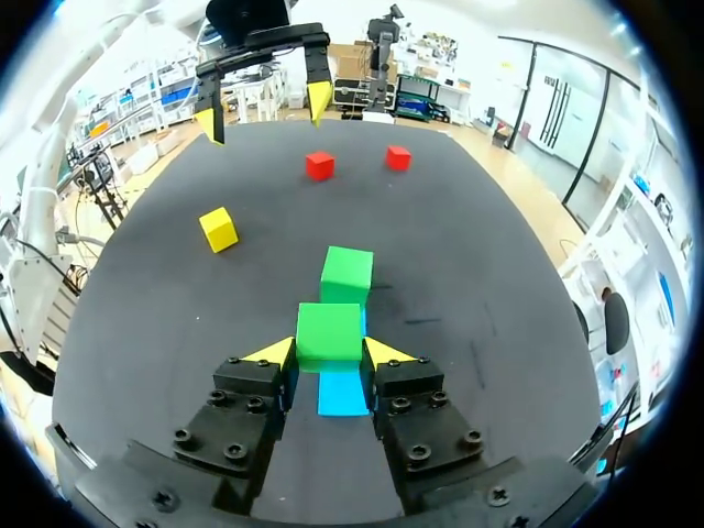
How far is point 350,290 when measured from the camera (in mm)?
141

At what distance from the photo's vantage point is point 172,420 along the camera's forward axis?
11.0cm

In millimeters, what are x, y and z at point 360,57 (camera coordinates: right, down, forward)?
(342, -2894, 2454)

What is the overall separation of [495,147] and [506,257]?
13.629 ft

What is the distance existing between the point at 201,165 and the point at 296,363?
41.0 cm

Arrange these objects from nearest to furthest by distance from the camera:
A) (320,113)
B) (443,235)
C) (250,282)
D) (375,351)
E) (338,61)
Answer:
(375,351) < (320,113) < (250,282) < (443,235) < (338,61)

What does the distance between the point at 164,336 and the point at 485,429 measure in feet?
0.932

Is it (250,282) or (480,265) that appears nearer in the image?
(250,282)

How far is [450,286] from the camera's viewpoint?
210mm

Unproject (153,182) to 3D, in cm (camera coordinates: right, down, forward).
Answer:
(-35.1, -14.2, 32.6)

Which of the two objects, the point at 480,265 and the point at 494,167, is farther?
the point at 494,167

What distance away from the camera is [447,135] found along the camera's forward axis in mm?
529

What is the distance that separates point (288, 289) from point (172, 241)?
0.549ft

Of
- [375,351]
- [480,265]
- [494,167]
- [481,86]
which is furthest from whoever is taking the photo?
[481,86]

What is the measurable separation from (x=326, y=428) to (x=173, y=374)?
128 millimetres

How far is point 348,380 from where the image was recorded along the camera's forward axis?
0.125 metres

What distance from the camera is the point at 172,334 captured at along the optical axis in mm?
159

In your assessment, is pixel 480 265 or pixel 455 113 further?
pixel 455 113

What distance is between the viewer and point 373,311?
19.1 cm

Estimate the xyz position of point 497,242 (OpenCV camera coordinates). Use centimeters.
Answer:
(21.6, -1.8, 25.7)

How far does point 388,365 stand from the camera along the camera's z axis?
0.248 ft

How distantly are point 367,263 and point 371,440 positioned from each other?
12.5 cm

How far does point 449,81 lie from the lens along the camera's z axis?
3.083 meters
